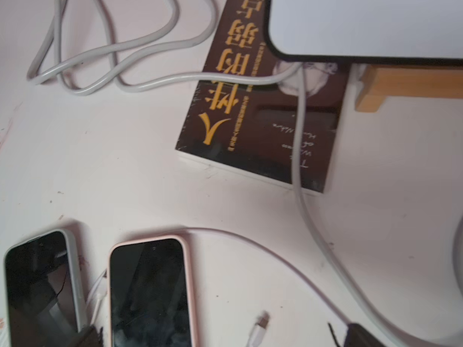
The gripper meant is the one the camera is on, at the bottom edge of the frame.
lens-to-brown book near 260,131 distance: 24.6 centimeters
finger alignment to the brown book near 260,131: right 4.0 centimeters, then up 3.0 centimeters
